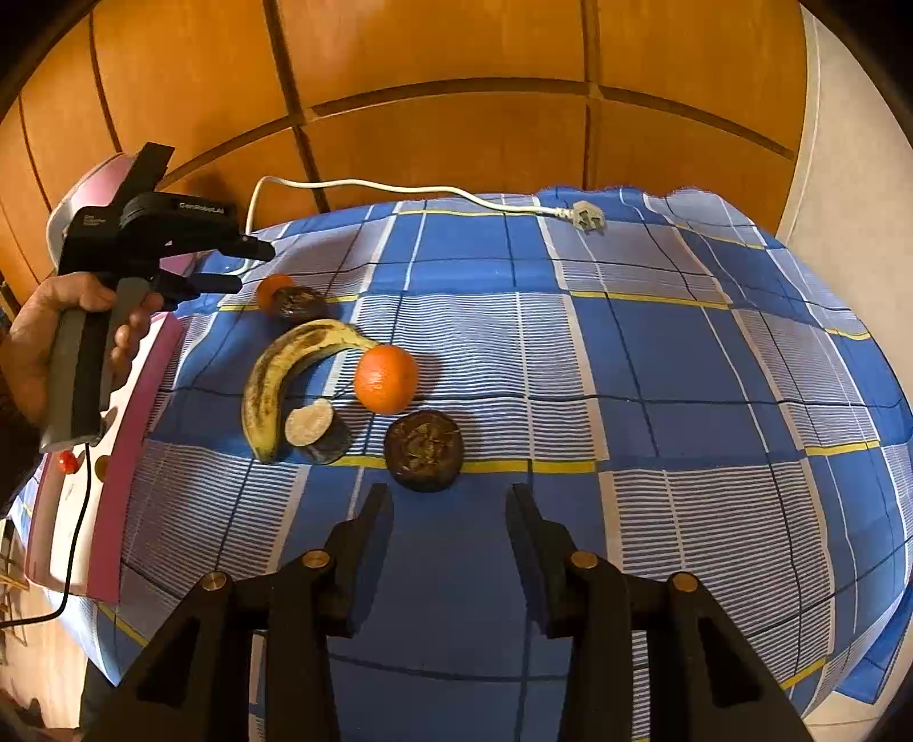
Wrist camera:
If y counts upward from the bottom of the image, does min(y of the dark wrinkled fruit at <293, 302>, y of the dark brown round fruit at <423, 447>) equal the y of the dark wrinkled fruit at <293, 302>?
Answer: no
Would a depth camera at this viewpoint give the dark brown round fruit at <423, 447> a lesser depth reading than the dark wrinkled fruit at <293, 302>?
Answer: yes
